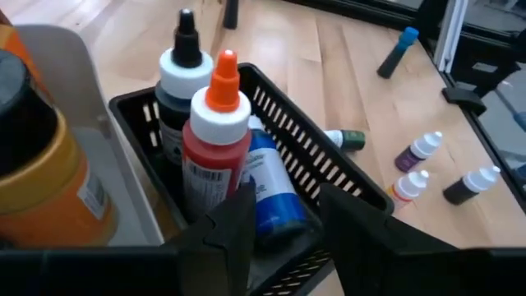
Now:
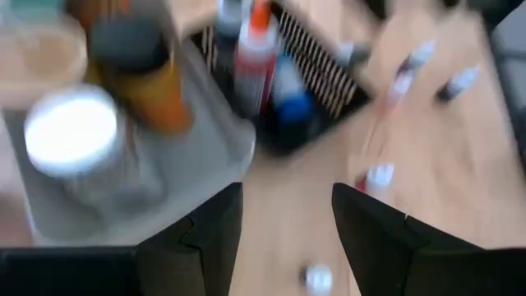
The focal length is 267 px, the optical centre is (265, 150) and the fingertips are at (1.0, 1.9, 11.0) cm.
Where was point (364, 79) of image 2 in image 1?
[364, 174]
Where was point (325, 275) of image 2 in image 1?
out of view
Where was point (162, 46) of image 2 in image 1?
[31, 98]
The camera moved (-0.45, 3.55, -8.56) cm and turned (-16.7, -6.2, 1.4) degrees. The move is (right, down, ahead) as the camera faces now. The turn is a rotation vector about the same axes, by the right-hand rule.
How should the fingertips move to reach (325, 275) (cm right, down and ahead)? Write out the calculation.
In image 1: out of view, so can't triangulate
Depth ≈ 19.3 cm
Right of the camera = (x - centre x) × depth / focal length = (325 - 265) × 19.3 / 267 = 4.3 cm
Down from the camera = (y - centre y) × depth / focal length = (275 - 150) × 19.3 / 267 = 9.0 cm
Offset = (right, down, depth) - fingertips = (4.3, 9.0, 19.3) - (1.0, 1.9, 11.0) = (3.3, 7.1, 8.3) cm
Is that point where the fingertips would close? no
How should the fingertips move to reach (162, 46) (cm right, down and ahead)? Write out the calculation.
In image 1: (31, 98)
Lens distortion: small
Corrected for the turn = (31, 98) rotated by (16.7, 6.2, -1.4) degrees = (56, 24)
Shift in x = 56 - 162 = -106 px
Pixels from centre = 56 - 265 = -209 px
Depth = (focal length × move right - pixels from centre × move ahead) / shift = (267 × (-0.45) - (-209) × (-8.56)) / (-106) = (-120.15 - 1789.04) / (-106) = -1909.19 / (-106) = 18.0 cm
Right of the camera = (x - centre x) × depth / focal length = (162 - 265) × 18.0 / 267 = -6.9 cm
Down from the camera = (y - centre y) × depth / focal length = (46 - 150) × 18.0 / 267 = -7.0 cm
Offset = (right, down, depth) - fingertips = (-6.9, -7.0, 18.0) - (1.0, 1.9, 11.0) = (-7.9, -8.9, 7.0) cm
Is that point where the fingertips would close? no
